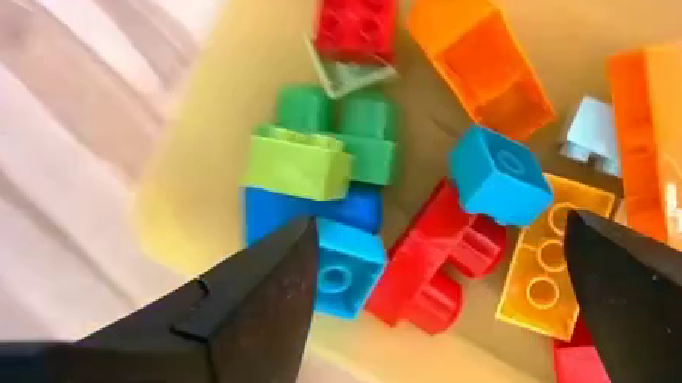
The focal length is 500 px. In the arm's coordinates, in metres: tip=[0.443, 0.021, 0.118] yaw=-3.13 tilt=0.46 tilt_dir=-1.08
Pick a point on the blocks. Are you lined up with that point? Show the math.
Blocks: at (508, 181)
Spot straight below the gripper: (483, 214)
Error right in the image ≈ 0.010 m
Error up in the image ≈ 0.013 m
Image right, in the arm's axes = (cos(yaw), sin(yaw)) = (cos(-3.13), sin(-3.13)) = (-1.000, -0.012)
Image up, in the arm's axes = (-sin(yaw), cos(yaw)) = (0.012, -1.000)
Move = error right · image right + error up · image up = 0.010 · (-1.000, -0.012) + 0.013 · (0.012, -1.000) = (-0.010, -0.013) m
New position = tip + move = (0.443, 0.021) + (-0.010, -0.013) = (0.433, 0.008) m
Length of the move = √((-0.010)² + (-0.013)²) = 0.016 m
Lined up (within 0.02 m)? 0.016 < 0.02, so yes
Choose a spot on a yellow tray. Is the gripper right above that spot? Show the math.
Yellow tray: at (195, 166)
Spot straight below the gripper: (483, 214)
Error right in the image ≈ -0.152 m
Error up in the image ≈ 0.021 m
Image right, in the arm's axes = (cos(yaw), sin(yaw)) = (cos(-3.13), sin(-3.13)) = (-1.000, -0.012)
Image up, in the arm's axes = (-sin(yaw), cos(yaw)) = (0.012, -1.000)
Move = error right · image right + error up · image up = -0.152 · (-1.000, -0.012) + 0.021 · (0.012, -1.000) = (0.152, -0.019) m
New position = tip + move = (0.443, 0.021) + (0.152, -0.019) = (0.595, 0.002) m
Length of the move = √(0.152² + (-0.019)²) = 0.153 m
Lined up (within 0.02 m)? 0.153 ≥ 0.02, so no
